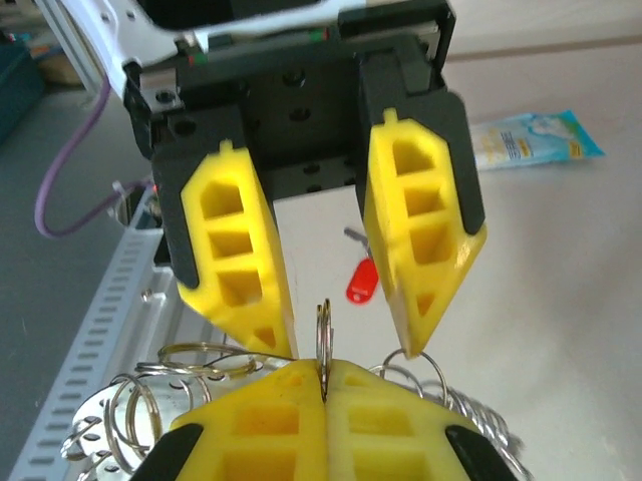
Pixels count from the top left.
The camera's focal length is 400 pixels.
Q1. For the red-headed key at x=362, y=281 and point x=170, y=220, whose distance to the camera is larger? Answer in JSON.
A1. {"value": "red-headed key at x=362, y=281"}

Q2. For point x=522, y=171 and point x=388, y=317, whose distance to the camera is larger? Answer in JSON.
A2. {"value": "point x=522, y=171"}

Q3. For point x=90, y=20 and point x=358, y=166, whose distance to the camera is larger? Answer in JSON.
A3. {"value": "point x=90, y=20"}

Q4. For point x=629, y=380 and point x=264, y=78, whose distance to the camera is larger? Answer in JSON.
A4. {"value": "point x=629, y=380"}

